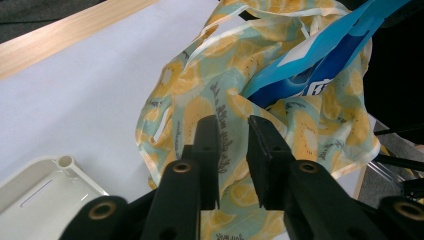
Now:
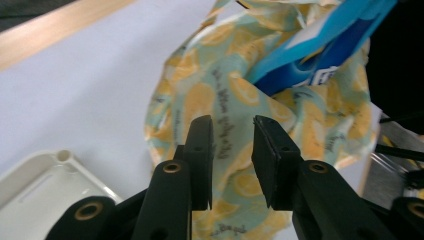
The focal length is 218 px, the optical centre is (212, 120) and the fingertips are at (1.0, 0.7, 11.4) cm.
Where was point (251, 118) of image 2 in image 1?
[246, 129]
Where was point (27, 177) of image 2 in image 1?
[29, 182]
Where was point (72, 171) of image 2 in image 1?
[73, 177]
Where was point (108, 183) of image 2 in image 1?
[107, 189]
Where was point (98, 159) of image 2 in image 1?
[97, 165]
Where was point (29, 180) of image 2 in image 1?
[31, 185]
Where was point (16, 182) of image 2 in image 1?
[18, 186]
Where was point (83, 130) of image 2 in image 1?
[84, 136]
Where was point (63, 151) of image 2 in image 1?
[65, 157]
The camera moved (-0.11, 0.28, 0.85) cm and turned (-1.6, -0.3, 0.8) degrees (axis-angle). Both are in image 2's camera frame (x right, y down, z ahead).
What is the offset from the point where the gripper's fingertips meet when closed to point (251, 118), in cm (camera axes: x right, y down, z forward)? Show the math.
Same point in image 1: (246, 129)
Lens distortion: small
Corrected for the turn = (246, 129) rotated by (1.6, 0.3, -0.8) degrees = (247, 122)
Disparity in x = 247 - 251 = -4 px, too small to triangulate
Depth by eye ≈ 11.4 cm
Right of the camera = (x - centre x) · depth / focal length = (251 - 212) · 11.4 / 218 = 2.0 cm
Down from the camera = (y - centre y) · depth / focal length = (118 - 120) · 11.4 / 218 = -0.1 cm
Offset = (right, down, depth) - fingertips = (2.0, -0.1, 11.4) - (1.0, 0.7, 11.4) = (1.0, -0.8, 0.0) cm
Would the fingertips close on that exact spot? yes
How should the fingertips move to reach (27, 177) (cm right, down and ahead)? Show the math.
Same point in image 1: (29, 182)
Lens distortion: small
Corrected for the turn = (29, 182) rotated by (1.6, 0.3, -0.8) degrees = (33, 178)
Disparity in x = 33 - 27 = 6 px, too small to triangulate
Depth by eye ≈ 22.6 cm
Right of the camera ≈ -19.4 cm
Down from the camera ≈ 6.0 cm
Offset = (right, down, depth) - fingertips = (-19.4, 6.0, 22.6) - (1.0, 0.7, 11.4) = (-20.4, 5.3, 11.2) cm
Would the fingertips close on that exact spot? no
